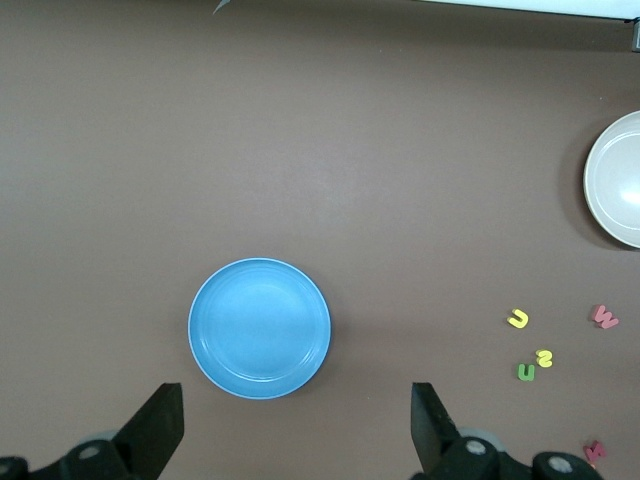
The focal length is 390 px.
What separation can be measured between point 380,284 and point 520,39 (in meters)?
0.409

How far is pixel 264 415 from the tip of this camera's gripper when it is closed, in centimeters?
44.7

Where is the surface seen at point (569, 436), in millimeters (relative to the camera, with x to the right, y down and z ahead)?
(363, 283, 565)

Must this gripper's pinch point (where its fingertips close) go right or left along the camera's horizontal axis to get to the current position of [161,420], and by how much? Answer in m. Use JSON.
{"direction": "left", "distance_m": 0.044}

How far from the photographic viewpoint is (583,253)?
56.2 cm

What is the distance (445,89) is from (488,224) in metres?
0.205

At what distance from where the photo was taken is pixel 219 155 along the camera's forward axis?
556 millimetres

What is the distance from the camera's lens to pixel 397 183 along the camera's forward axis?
1.832 ft

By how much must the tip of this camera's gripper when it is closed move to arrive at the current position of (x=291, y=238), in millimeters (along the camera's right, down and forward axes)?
(-35, -71, 395)

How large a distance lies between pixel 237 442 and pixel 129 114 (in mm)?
501

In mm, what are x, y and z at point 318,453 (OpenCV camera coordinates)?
(-7, 306, 565)

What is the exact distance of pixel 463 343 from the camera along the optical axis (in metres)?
0.562

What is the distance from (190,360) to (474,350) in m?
0.414

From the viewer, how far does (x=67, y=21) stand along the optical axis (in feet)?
1.810

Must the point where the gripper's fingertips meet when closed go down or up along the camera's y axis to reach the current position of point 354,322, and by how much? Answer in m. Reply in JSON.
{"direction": "down", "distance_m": 0.050}

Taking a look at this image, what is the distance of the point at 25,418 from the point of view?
560mm

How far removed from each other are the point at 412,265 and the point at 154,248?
1.225 ft

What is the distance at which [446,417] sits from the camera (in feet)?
0.398

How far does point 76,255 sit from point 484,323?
60.1cm

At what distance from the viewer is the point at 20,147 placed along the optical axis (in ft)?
1.819

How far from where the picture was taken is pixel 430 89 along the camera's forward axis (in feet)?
1.824

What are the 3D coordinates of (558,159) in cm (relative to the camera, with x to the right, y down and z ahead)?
(34.3, -12.4, 55.9)
